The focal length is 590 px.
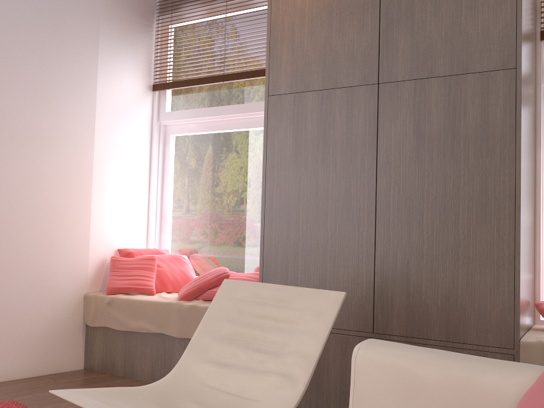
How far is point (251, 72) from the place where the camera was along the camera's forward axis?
421 cm

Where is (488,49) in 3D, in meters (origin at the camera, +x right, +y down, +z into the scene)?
(1.05, -0.75, 2.87)

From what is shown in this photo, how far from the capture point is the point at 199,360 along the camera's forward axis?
2.49 metres

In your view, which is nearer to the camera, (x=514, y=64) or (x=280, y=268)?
(x=514, y=64)

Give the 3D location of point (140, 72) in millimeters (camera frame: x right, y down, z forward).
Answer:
(-1035, -1030, 4585)

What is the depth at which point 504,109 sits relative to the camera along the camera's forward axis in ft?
9.22

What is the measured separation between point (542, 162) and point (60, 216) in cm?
305

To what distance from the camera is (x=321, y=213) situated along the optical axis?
10.7 feet

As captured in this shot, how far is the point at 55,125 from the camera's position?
156 inches

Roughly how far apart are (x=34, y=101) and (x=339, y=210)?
2167mm

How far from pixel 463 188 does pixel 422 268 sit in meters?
0.45

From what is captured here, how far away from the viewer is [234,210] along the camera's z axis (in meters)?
4.40

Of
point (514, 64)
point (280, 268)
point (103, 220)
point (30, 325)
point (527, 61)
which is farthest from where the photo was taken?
point (103, 220)

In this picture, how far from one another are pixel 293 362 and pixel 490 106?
158 cm

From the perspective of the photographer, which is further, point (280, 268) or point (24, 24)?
point (24, 24)

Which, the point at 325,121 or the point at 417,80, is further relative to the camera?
the point at 325,121

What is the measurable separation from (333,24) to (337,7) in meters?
0.09

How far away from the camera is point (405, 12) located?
3086 mm

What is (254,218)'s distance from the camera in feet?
14.1

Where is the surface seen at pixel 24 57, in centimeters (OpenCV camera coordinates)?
(-162, -96, 380)

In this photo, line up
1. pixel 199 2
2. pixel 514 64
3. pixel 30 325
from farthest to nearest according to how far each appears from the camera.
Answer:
pixel 199 2, pixel 30 325, pixel 514 64

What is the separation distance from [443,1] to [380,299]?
1.55 metres

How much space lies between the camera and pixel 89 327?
13.4 feet
